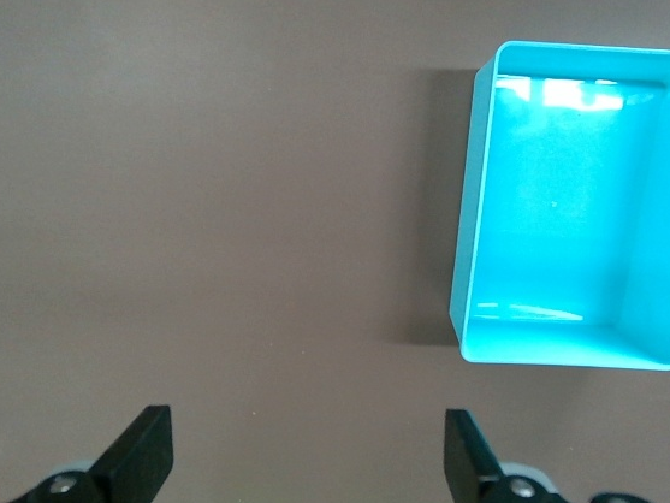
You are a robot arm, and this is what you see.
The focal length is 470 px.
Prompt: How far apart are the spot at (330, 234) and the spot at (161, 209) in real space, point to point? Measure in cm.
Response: About 20.4 cm

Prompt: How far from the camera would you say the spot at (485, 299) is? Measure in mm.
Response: About 576 mm

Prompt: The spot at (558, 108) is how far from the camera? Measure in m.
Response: About 0.523 m

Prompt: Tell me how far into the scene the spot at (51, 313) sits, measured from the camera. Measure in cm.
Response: About 59.2 cm

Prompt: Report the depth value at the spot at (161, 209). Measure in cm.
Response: About 56.0 cm

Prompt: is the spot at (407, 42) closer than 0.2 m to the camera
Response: No

